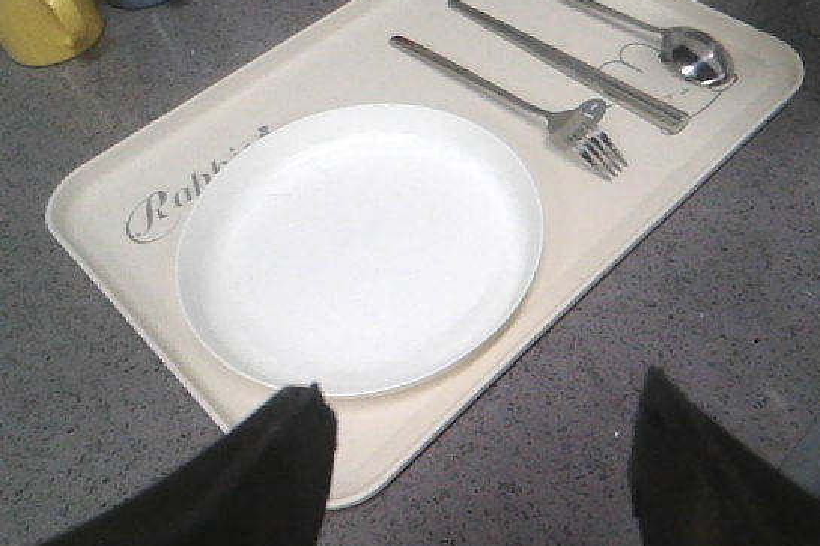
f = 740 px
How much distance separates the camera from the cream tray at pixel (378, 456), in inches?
12.6 in

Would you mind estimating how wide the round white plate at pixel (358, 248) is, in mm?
181 mm

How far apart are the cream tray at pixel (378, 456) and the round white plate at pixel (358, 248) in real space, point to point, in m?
0.114 m

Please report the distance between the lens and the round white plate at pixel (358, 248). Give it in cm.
38.4 cm

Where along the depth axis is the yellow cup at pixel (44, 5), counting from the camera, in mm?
462 mm

